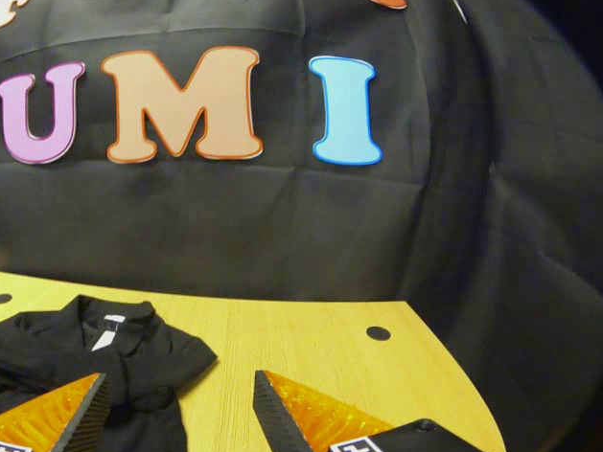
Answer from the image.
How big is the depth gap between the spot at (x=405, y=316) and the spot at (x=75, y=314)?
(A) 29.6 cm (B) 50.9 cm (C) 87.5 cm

(A)

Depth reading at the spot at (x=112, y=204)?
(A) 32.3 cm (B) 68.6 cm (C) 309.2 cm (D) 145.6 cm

(B)

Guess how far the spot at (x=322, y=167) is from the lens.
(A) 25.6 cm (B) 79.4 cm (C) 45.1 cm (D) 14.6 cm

(B)

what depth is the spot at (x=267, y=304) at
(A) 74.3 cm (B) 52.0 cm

(A)

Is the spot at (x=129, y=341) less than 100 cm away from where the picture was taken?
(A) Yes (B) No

(A)

